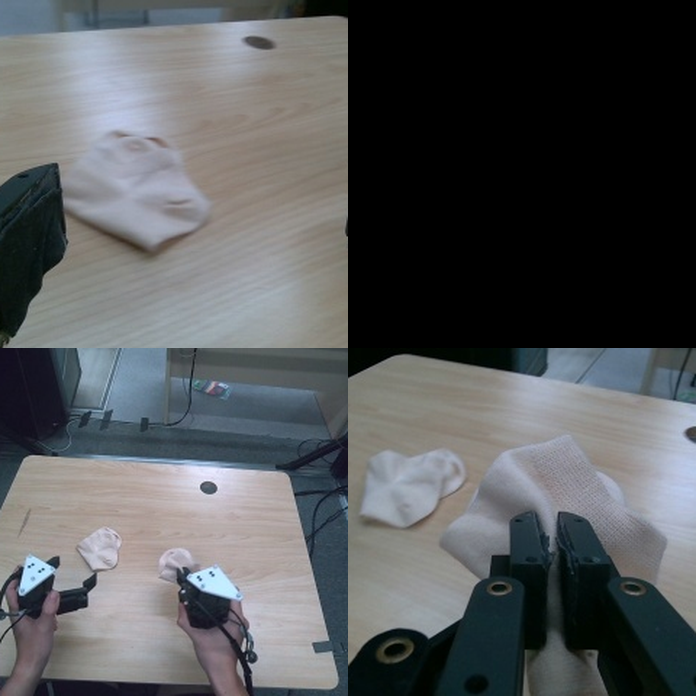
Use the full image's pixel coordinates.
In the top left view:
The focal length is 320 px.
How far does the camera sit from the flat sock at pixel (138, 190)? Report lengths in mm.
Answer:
It's about 229 millimeters away.
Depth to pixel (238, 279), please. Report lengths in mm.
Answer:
It's roughly 194 millimeters from the lens.
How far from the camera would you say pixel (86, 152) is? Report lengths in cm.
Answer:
Close to 26.2 centimeters.
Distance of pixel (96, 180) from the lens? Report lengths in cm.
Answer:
Somewhere near 23.3 centimeters.
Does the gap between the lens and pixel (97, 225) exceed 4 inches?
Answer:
yes
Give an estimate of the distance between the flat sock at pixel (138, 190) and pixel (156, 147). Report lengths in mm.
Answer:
Best guess: 49 millimeters.
